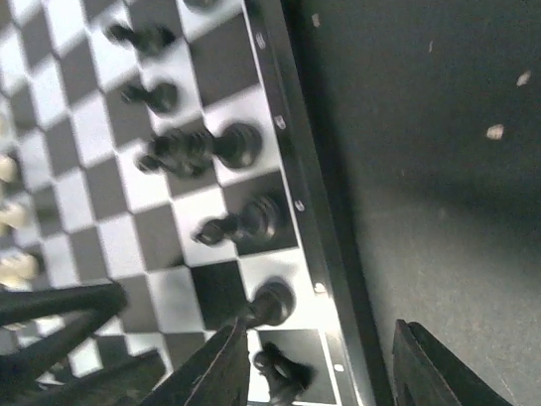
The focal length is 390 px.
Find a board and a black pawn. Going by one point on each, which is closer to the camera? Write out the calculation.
Board: pixel (118, 222), depth ~ 20.1 cm
Black pawn: pixel (162, 98), depth ~ 16.3 cm
Comparison: 16.3 < 20.1
Answer: black pawn
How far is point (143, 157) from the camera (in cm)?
15.0
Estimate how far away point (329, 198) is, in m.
0.147
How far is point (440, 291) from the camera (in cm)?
14.0
